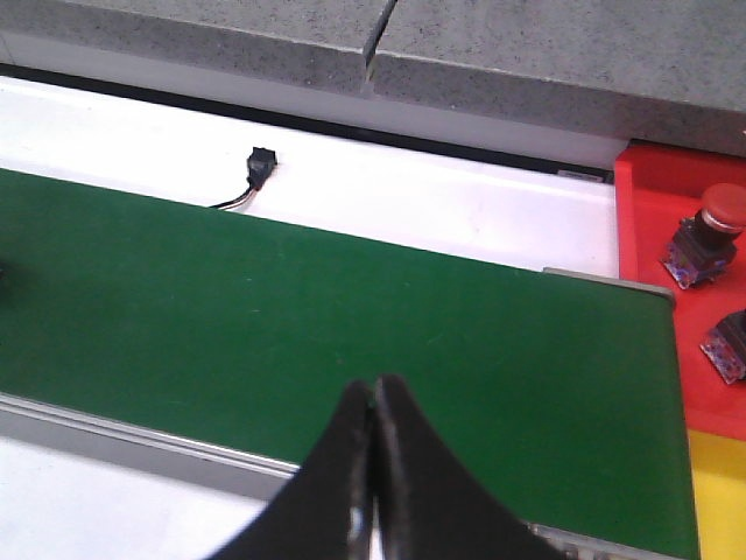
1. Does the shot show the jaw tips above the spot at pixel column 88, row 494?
Yes.
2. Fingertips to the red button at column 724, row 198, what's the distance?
~36.1 cm.
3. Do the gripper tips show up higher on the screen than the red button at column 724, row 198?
No.
